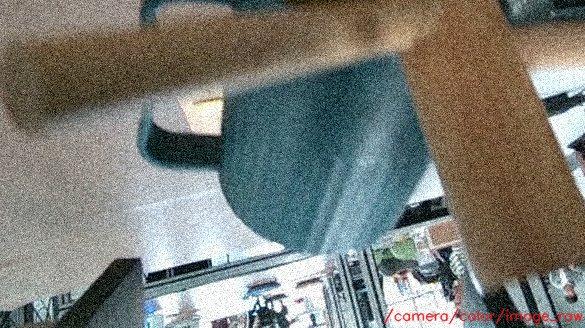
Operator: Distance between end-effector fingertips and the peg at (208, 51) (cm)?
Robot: 9.4
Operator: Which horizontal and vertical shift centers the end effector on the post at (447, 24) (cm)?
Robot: right: 3.6, up: 7.9
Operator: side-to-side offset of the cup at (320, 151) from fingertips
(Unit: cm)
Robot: right: 0.5
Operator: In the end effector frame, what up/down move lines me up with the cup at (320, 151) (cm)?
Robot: up: 4.4
